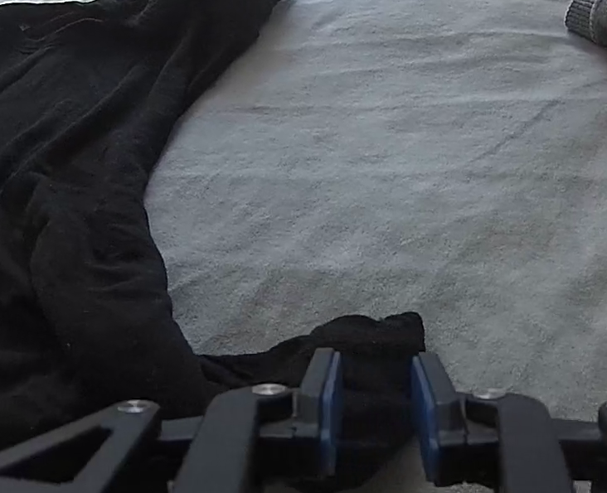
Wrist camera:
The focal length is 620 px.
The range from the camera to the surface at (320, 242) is 26.0 cm.
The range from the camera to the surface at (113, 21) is 42.7 cm.
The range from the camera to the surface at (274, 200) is 28.4 cm.
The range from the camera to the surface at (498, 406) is 9.4 cm.
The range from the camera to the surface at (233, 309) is 24.5 cm.
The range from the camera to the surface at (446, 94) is 31.5 cm.
